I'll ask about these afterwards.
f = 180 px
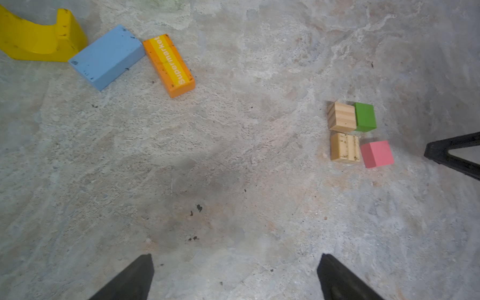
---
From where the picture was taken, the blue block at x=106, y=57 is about 6.8 inches away.
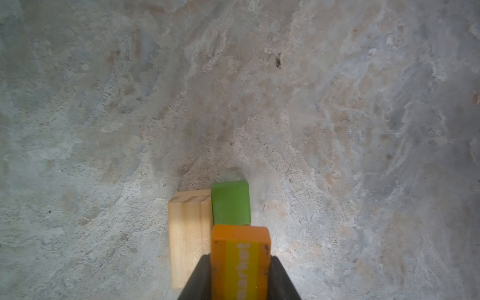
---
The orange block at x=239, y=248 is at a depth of 3.0 inches.
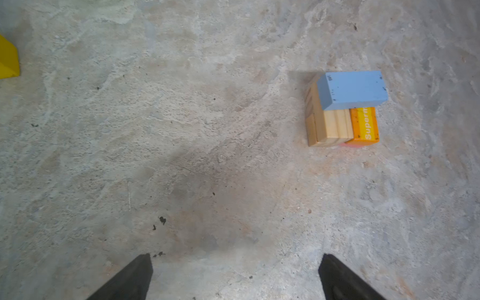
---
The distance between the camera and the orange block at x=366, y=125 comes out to 7.2 inches.
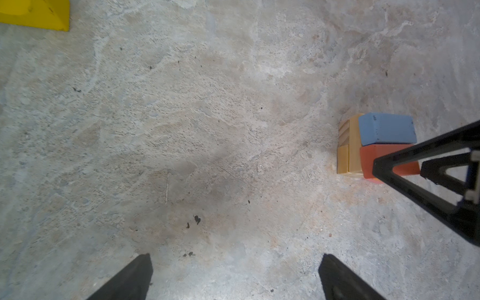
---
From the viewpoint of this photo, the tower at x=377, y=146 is 7.0 inches away.
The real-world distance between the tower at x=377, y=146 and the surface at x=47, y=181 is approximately 10.9 inches.
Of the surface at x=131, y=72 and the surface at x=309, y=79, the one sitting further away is the surface at x=309, y=79.
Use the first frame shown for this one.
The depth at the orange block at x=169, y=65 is 7.4 inches.
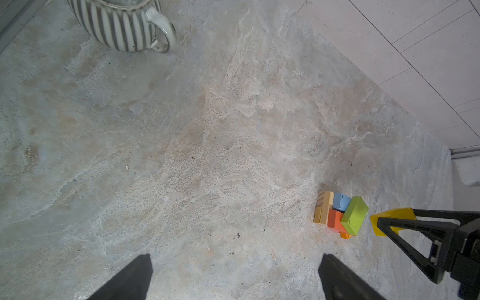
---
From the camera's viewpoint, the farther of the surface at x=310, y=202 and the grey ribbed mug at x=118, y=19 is the surface at x=310, y=202.
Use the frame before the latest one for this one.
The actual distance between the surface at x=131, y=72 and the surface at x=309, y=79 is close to 7.5 inches.
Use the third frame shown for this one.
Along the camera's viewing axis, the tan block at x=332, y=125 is 6.9 inches out.
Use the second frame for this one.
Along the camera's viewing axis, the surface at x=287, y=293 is 2.5 inches out.
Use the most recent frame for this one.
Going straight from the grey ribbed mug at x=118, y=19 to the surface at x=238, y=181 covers 9.8 inches.
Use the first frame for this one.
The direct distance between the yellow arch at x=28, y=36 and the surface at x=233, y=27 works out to 8.0 inches.
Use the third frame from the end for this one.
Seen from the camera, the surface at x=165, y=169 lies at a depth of 6.5 inches.
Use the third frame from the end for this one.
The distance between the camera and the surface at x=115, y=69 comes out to 7.1 inches.
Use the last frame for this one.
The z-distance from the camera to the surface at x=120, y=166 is 9.2 inches.
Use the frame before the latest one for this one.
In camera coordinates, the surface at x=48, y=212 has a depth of 4.7 inches.
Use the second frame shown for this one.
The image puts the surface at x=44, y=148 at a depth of 5.4 inches.
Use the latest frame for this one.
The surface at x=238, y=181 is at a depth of 11.9 inches.
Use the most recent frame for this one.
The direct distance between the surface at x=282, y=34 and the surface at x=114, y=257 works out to 19.2 inches.
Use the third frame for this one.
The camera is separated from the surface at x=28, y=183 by 5.7 inches.
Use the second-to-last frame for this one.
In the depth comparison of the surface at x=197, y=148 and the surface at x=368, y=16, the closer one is the surface at x=197, y=148.
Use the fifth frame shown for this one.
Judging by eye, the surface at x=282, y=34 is 16.6 inches from the camera.
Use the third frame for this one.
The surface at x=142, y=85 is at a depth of 7.1 inches.
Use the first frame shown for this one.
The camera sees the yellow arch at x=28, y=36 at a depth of 6.3 inches.
